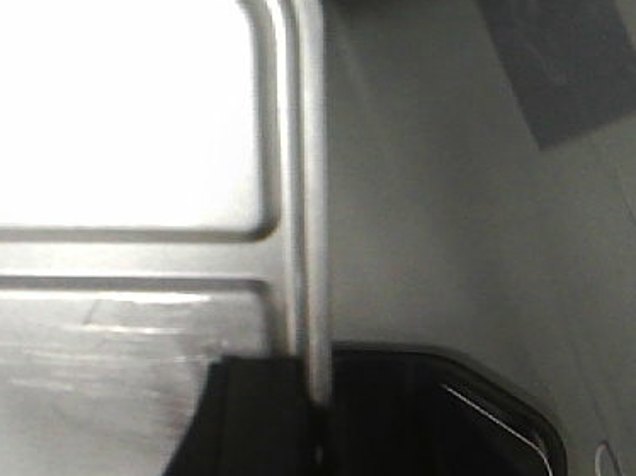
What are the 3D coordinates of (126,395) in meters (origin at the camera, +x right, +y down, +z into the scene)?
(-0.031, 0.025, 0.136)

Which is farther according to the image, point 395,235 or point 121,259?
point 395,235

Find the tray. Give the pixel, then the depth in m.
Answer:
[21, 82], 0.123 m

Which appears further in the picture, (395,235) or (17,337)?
(395,235)

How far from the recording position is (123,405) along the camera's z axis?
5.40 inches

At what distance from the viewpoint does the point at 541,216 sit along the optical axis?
0.957m

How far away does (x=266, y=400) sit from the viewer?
100 millimetres

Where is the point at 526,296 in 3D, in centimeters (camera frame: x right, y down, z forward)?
(24.1, 6.7, 98.2)

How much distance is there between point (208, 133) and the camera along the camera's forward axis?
123 millimetres

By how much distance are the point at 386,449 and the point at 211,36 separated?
0.203 feet

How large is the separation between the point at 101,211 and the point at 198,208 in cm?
1.5

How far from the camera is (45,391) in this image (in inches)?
5.44

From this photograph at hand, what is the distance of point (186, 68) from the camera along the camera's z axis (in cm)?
12.0

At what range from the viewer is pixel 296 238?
0.404ft

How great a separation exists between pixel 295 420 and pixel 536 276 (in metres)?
0.911

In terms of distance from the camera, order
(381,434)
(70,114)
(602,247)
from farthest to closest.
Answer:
1. (602,247)
2. (70,114)
3. (381,434)

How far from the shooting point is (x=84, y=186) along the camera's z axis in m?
0.127

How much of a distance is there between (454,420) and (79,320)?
67mm
